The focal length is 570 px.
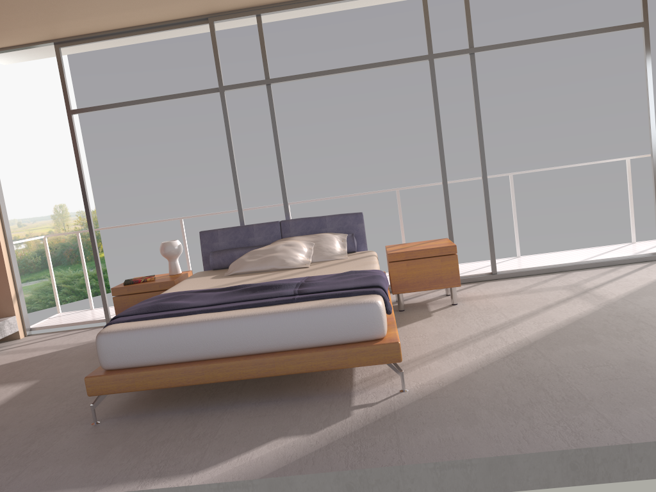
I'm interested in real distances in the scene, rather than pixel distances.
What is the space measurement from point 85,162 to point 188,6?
2043 centimetres

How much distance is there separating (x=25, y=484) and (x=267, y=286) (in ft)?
5.92

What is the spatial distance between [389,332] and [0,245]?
191 inches

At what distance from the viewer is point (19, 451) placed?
3.30 meters

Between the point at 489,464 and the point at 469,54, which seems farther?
the point at 469,54

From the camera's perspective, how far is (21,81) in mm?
22183

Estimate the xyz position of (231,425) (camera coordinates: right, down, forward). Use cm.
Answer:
(-55, 103, 325)

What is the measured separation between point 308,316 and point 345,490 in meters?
1.10

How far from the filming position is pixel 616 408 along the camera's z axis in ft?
9.27

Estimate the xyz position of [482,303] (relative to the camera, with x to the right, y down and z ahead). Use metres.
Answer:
(1.41, 0.53, 5.17)

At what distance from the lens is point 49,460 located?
3.13 metres

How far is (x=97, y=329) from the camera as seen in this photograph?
635cm

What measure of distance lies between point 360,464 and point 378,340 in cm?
95

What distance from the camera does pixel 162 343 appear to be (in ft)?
11.5

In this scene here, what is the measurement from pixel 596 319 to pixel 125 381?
3372 mm

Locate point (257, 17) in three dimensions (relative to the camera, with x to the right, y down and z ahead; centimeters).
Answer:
(-73, -238, 592)

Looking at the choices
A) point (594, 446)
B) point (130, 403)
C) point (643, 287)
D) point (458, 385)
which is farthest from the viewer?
point (643, 287)

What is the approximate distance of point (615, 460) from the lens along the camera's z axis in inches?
98.3

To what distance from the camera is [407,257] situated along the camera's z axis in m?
5.18

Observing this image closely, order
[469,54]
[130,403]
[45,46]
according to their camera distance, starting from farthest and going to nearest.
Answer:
[45,46], [469,54], [130,403]

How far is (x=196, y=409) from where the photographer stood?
3.57 meters

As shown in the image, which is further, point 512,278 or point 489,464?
point 512,278

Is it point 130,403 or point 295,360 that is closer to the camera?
point 295,360
